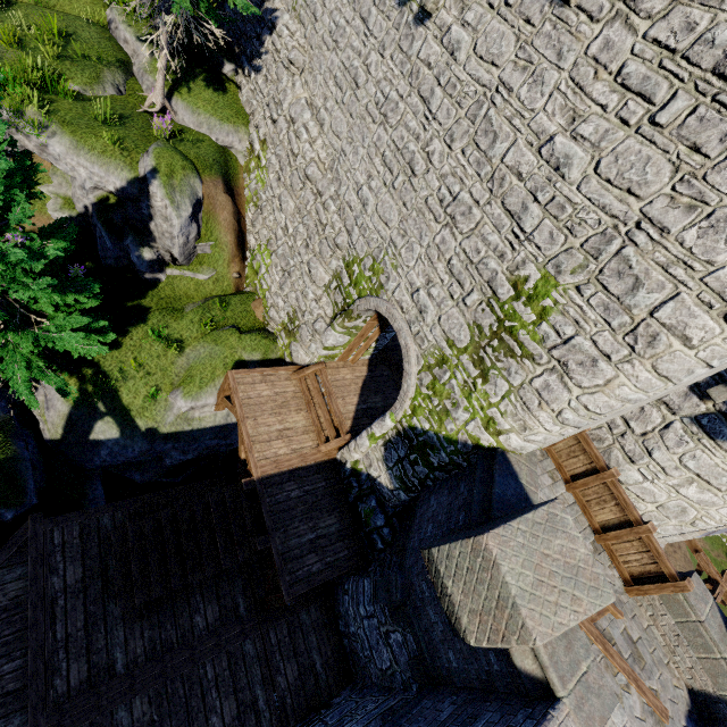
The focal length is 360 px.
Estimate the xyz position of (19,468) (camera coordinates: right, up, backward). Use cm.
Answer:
(-883, -270, -934)

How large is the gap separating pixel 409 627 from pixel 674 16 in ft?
33.6

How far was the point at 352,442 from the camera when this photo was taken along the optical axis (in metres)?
10.1

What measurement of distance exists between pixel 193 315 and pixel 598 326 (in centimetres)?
1122

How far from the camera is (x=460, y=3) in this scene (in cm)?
680

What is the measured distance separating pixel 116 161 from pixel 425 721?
47.0 feet

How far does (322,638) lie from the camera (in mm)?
9852

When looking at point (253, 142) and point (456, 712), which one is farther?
point (253, 142)

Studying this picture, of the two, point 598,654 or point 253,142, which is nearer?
point 598,654

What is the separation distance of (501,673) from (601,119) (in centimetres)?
818

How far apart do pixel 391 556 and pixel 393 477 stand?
1.90 meters

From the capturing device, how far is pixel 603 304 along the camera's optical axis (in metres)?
5.22

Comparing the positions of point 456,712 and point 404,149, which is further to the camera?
point 404,149

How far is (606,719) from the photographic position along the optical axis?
486 cm

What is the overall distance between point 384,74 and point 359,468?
9863 mm

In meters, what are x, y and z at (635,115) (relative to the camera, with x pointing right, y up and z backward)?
(3.59, 3.27, -4.79)

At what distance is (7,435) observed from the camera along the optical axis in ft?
31.0

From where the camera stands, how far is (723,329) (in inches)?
171

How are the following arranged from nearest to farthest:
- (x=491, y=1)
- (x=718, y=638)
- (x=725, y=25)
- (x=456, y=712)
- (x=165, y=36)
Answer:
(x=725, y=25), (x=456, y=712), (x=491, y=1), (x=718, y=638), (x=165, y=36)

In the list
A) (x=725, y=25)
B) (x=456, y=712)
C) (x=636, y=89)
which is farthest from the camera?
(x=456, y=712)

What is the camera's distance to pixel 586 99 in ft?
17.2

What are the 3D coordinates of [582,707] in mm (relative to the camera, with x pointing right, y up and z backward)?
(2879, -4523, -4785)

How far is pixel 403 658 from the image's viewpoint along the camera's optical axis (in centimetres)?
804
